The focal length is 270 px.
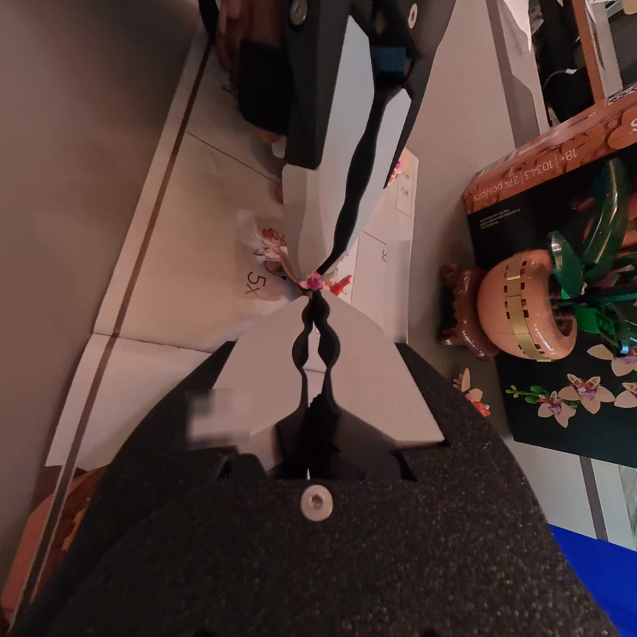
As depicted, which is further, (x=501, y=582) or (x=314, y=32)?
(x=314, y=32)

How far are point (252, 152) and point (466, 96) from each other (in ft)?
1.044

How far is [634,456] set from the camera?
206 mm

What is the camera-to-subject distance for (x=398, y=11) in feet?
0.286

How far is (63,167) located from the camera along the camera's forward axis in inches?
4.04

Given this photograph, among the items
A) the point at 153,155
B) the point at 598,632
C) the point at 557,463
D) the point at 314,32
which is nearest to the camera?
the point at 598,632

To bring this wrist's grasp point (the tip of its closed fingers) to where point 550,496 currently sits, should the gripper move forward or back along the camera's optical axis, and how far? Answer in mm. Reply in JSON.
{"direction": "forward", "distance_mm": 170}

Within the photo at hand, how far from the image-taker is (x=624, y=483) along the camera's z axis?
0.534m

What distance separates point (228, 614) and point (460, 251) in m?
0.296

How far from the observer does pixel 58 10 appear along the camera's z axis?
0.107 m

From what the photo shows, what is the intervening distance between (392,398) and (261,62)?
4.64 inches

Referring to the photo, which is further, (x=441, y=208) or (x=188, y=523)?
(x=441, y=208)

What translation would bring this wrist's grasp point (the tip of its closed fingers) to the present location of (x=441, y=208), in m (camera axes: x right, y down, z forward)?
(0.118, -0.094, 0.111)

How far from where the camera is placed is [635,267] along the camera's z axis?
0.632 ft

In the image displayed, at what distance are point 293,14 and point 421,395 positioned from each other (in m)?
0.111

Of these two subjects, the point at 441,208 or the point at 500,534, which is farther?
the point at 441,208

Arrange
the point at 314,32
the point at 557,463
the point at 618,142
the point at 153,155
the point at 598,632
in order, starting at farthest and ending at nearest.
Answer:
the point at 557,463 → the point at 618,142 → the point at 153,155 → the point at 314,32 → the point at 598,632

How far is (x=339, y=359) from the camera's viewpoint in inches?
3.41

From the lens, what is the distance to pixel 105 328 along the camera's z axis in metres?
0.104

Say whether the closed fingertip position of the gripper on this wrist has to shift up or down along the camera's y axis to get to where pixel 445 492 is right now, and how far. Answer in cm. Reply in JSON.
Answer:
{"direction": "down", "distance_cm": 4.6}

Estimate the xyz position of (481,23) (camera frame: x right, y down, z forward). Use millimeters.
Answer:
(225, -406, 368)

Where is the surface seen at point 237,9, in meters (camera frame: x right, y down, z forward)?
(-0.032, -0.123, 0.106)

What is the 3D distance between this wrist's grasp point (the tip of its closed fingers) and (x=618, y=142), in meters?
0.250

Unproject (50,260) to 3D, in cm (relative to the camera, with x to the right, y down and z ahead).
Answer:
(-9.8, -2.1, 9.8)

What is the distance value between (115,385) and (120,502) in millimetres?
65

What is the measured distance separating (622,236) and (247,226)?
0.243 metres

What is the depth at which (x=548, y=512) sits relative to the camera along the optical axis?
306 millimetres
